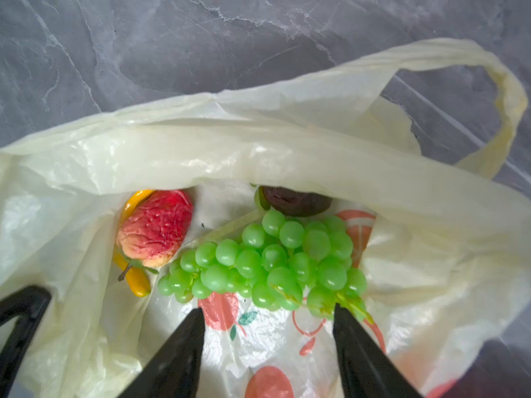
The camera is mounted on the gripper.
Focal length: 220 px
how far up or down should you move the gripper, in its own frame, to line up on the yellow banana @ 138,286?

Shift 0.078 m down.

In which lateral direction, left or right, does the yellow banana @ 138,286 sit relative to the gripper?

I'm going with left.

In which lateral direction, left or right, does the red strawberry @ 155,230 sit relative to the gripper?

I'm going with left.

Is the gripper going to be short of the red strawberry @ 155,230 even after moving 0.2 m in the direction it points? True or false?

False.

